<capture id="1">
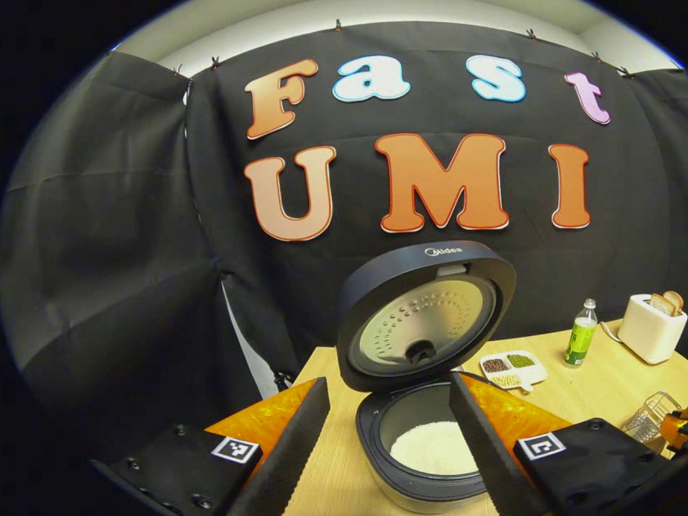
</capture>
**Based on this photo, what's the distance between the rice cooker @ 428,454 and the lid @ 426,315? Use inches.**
10.2 in

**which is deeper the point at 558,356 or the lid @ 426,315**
the point at 558,356

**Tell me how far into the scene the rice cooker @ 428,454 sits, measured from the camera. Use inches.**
10.6 in

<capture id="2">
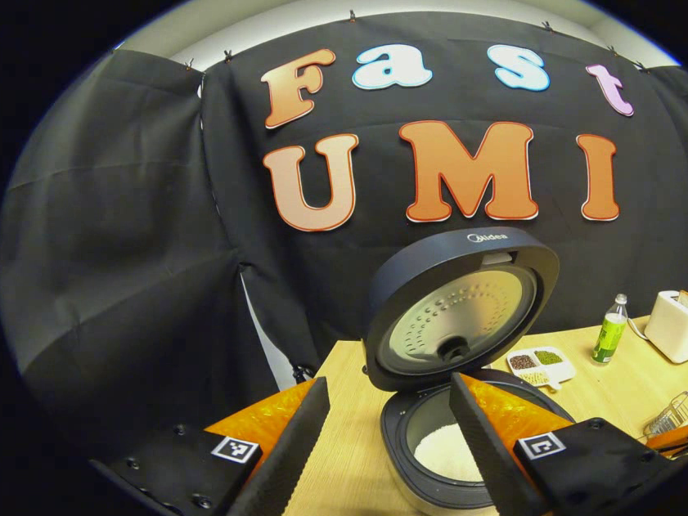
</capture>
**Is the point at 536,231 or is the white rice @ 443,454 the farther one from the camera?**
the point at 536,231

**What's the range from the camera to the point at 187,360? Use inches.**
24.5 in

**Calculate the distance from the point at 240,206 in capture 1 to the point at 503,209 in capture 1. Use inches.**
32.8 in

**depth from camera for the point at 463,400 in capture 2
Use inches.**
4.1 in

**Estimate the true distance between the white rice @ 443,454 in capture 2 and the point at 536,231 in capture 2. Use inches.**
24.4 in

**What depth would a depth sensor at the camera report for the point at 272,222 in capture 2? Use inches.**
34.6 in

